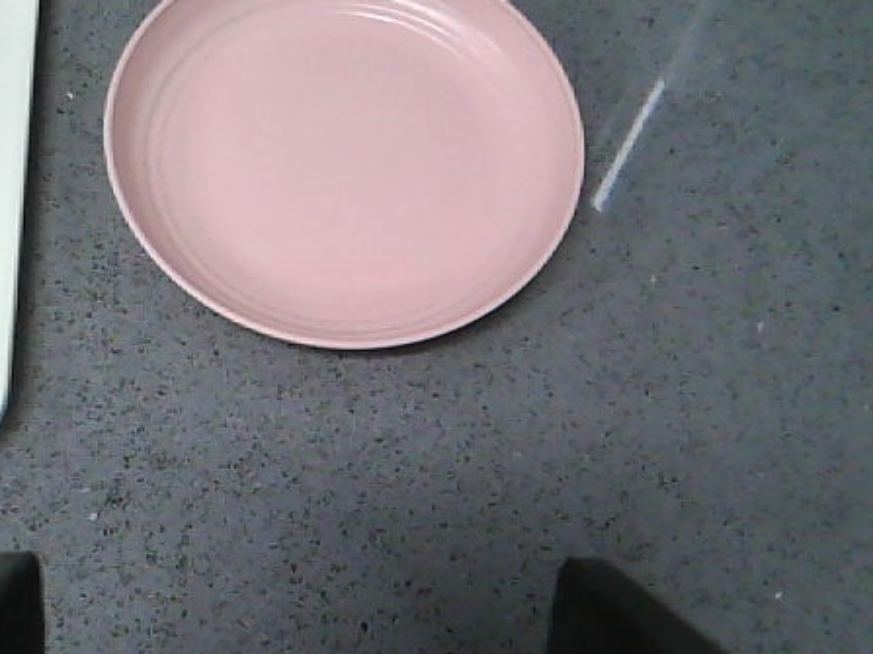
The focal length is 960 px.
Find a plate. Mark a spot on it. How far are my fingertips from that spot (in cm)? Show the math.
Where the fingertips would meet: pixel (306, 627), depth ≈ 12.0 cm
Plate: pixel (344, 143), depth ≈ 42.1 cm
Ahead = object depth - fingertip depth = 42.1 - 12.0 = 30.1 cm
Right of the fingertips ≈ 1.7 cm
Down from the fingertips ≈ -13.6 cm
Straight-line distance = sqrt(ahead^2 + right^2 + down^2) = sqrt(30.1^2 + 1.7^2 + (-13.6)^2) = 33.1 cm
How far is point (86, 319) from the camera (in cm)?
39.2
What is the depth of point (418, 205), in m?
0.411
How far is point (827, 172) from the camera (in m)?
0.436
